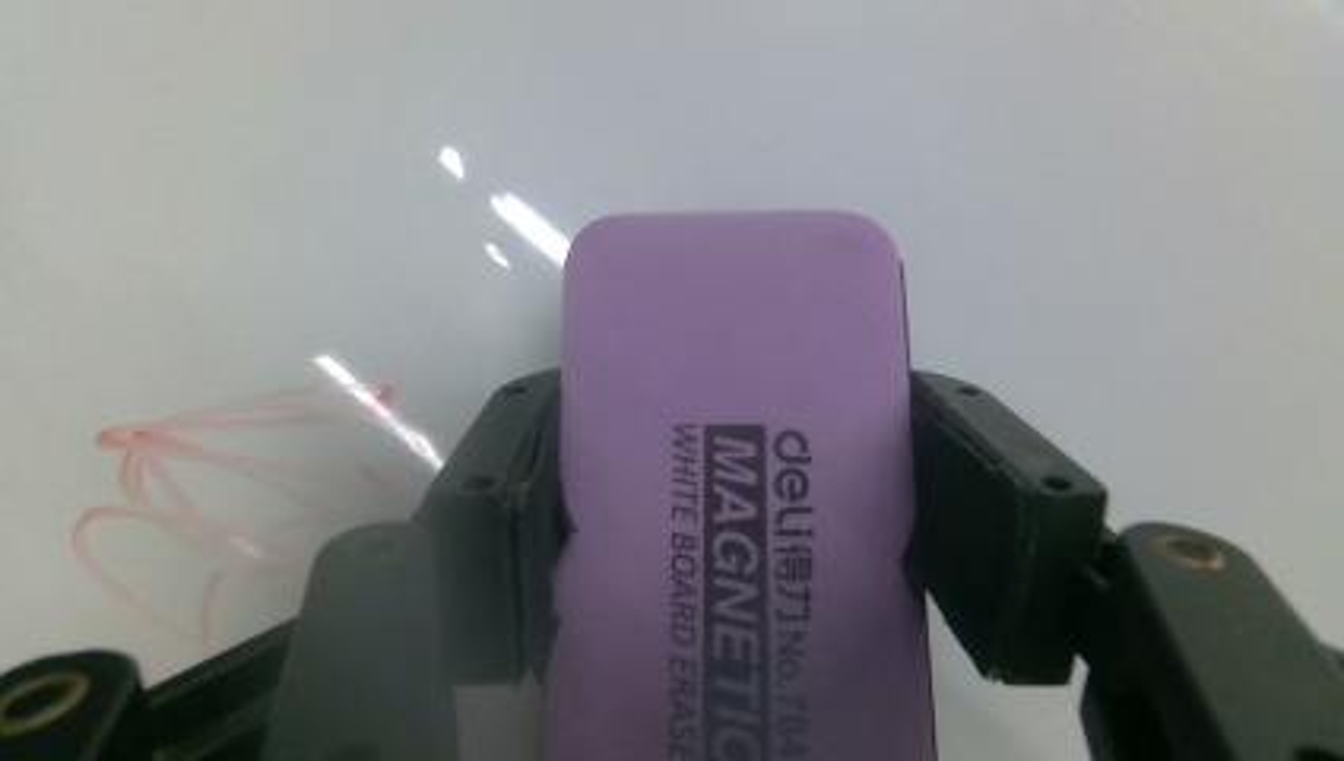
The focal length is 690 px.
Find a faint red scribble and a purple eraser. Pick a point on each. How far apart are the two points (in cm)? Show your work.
Faint red scribble: pixel (239, 546), depth ≈ 11.7 cm
Purple eraser: pixel (740, 651), depth ≈ 8.2 cm
Difference in the image plane ≈ 8.2 cm
Depth difference = 11.7 - 8.2 = 3.5 cm
Straight-line distance = √(difference in the image plane² + depth difference²) = √(8.2² + 3.5²) = 8.9 cm
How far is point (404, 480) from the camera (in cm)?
12.1
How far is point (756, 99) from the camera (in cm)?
13.9
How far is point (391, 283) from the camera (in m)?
0.13
